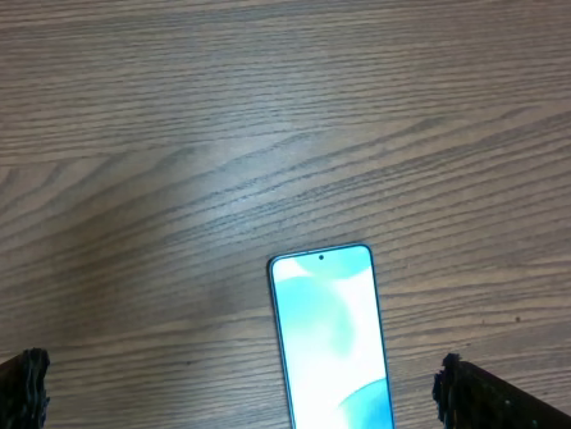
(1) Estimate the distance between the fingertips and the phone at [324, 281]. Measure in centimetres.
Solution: 20.6 centimetres
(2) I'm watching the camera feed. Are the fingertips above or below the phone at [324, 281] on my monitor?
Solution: below
